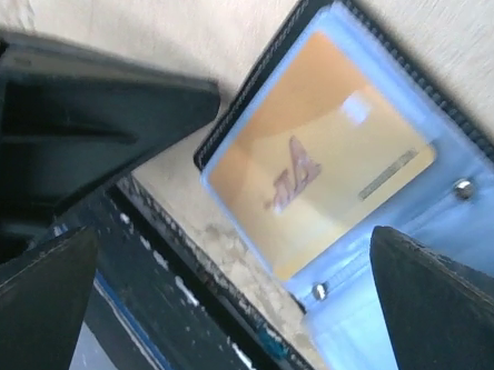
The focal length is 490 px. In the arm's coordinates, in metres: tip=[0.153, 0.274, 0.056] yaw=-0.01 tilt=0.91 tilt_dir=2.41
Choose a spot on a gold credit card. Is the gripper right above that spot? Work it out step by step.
Gold credit card: pixel (327, 151)
Spot straight below the gripper: (304, 208)
Offset right in the picture ≈ 0.008 m
Offset up in the picture ≈ 0.023 m
Picture right, in the arm's axes = (cos(yaw), sin(yaw)) = (cos(-0.01), sin(-0.01)) = (1.000, -0.010)
Picture up, in the arm's axes = (-sin(yaw), cos(yaw)) = (0.010, 1.000)
Move = offset right × picture right + offset up × picture up = 0.008 × (1.000, -0.010) + 0.023 × (0.010, 1.000) = (0.008, 0.023) m
Target = tip + move = (0.153, 0.274) + (0.008, 0.023) = (0.161, 0.297) m
Distance to move = √(0.008² + 0.023²) = 0.024 m
Lined up (within 0.02 m)? 0.024 ≥ 0.02, so no
